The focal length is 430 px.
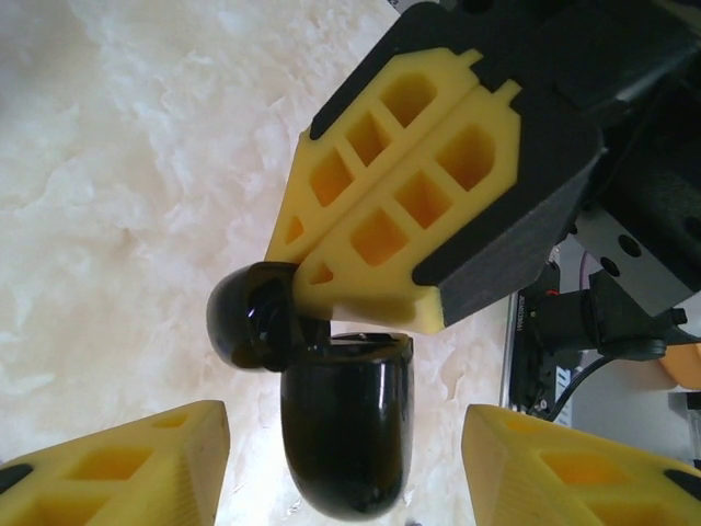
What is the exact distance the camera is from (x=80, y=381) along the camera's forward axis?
0.217 meters

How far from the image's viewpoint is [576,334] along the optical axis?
434 mm

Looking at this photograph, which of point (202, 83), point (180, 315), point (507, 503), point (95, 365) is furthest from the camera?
point (202, 83)

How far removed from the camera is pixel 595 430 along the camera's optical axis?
1.714 ft

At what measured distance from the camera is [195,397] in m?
0.249

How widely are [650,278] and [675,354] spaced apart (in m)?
0.724

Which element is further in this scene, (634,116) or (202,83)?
(202,83)

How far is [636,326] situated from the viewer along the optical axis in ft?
1.230

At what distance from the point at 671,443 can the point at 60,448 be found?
2.743 ft

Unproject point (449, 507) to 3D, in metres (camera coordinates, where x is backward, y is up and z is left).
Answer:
(-0.348, -0.196, -0.087)

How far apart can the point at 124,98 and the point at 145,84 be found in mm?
18

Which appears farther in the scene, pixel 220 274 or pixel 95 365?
pixel 220 274

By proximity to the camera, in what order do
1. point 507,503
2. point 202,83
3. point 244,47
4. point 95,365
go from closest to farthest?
1. point 507,503
2. point 95,365
3. point 202,83
4. point 244,47

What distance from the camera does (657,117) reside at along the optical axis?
0.274ft

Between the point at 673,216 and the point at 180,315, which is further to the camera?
the point at 180,315

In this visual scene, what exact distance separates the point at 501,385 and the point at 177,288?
1.066 feet

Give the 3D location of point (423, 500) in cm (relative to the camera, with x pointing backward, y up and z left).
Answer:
(-33.3, -18.2, -6.2)

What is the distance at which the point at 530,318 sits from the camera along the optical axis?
0.469 metres

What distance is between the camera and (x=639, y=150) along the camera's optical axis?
0.091m

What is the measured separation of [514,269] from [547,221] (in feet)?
0.054

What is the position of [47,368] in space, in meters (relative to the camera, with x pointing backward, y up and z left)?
(-0.210, -0.050, 0.145)

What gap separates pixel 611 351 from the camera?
0.399 metres

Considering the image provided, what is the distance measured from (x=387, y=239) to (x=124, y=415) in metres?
0.200
